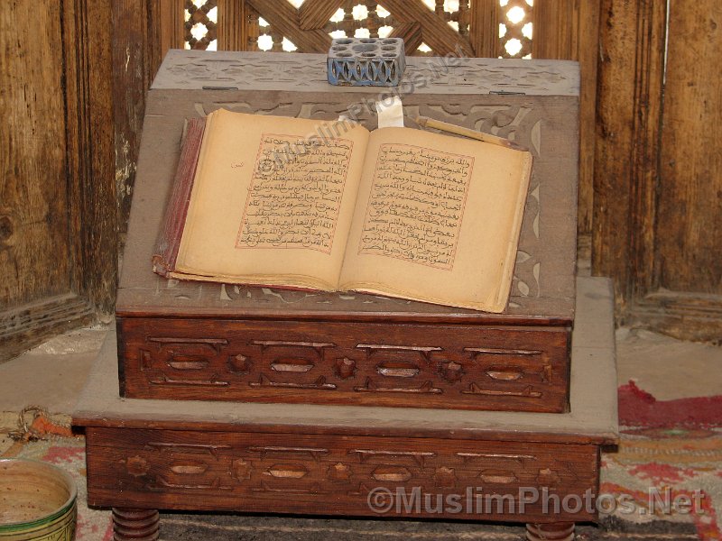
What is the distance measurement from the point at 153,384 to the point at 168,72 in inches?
31.0

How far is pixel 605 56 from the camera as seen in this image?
3961 millimetres

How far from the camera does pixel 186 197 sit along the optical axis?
265cm

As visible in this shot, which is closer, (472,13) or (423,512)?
(423,512)

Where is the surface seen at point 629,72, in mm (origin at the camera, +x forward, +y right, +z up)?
(3963, 894, 659)

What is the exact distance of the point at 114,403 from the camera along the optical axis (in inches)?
103

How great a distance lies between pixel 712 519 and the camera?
297cm

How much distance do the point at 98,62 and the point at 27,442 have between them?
1372 mm

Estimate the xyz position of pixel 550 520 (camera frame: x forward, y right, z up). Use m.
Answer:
(2.59, 0.41, -0.54)

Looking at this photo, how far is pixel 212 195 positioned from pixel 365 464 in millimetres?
682

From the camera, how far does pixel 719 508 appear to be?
9.91ft

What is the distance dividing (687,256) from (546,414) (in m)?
1.76

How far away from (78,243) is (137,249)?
160 centimetres

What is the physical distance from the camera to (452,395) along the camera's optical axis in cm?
257

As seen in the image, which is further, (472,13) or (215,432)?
(472,13)

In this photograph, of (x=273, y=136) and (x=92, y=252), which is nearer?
(x=273, y=136)

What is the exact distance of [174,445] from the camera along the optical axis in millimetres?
2602

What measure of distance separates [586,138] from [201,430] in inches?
78.9

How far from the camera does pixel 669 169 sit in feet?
13.3

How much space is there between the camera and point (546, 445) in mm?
2531

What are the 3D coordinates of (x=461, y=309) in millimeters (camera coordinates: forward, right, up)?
(2518, 213, -83)
